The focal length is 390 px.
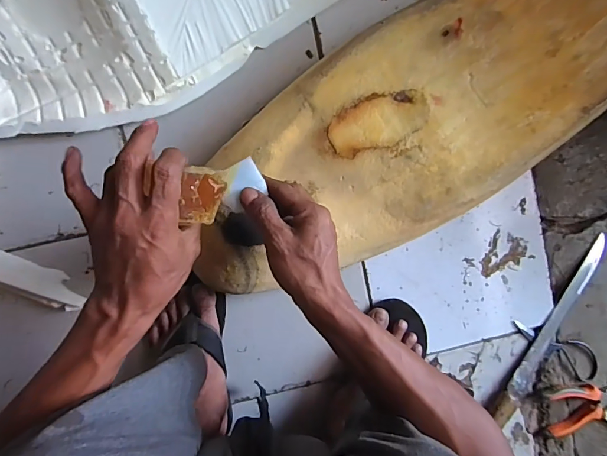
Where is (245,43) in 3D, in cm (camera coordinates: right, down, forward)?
(-7.9, -25.3, 54.6)

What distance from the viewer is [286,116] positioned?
0.51 meters

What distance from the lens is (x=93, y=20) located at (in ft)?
1.60

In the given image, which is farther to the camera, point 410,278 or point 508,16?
point 410,278

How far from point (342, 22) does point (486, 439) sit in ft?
1.80

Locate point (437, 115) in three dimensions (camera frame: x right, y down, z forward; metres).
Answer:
(0.175, -0.146, 0.513)

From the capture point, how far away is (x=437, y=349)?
0.62 m

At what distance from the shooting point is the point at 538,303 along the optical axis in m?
0.64

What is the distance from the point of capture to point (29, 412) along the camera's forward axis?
0.31 meters

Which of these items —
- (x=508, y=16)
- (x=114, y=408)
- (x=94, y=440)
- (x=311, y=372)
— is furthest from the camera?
(x=311, y=372)

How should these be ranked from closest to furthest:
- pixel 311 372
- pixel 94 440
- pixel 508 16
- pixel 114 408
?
pixel 94 440, pixel 114 408, pixel 508 16, pixel 311 372

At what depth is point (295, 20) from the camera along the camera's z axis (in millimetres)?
559

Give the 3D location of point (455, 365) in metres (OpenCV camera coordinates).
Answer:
(0.246, 0.222, 0.631)

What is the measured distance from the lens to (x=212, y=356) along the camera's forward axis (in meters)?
0.55

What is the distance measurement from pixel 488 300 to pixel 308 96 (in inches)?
16.59

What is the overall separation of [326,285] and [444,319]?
353 mm

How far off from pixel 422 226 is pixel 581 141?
1.079ft

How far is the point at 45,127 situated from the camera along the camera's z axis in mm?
524

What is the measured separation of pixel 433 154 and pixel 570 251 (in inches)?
12.77

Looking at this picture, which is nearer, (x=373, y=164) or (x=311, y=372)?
(x=373, y=164)

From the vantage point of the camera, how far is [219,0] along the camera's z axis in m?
0.51

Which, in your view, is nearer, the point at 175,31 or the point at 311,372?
the point at 175,31

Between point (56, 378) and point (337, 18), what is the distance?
1.818ft
